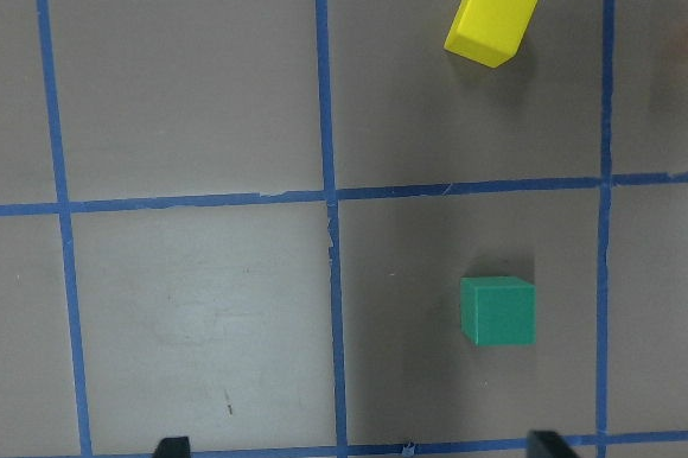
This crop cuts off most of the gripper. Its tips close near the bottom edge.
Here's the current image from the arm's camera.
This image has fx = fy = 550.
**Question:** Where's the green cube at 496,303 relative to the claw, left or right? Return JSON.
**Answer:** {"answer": "right"}

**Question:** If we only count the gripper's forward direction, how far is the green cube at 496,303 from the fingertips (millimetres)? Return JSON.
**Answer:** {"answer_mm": 287}

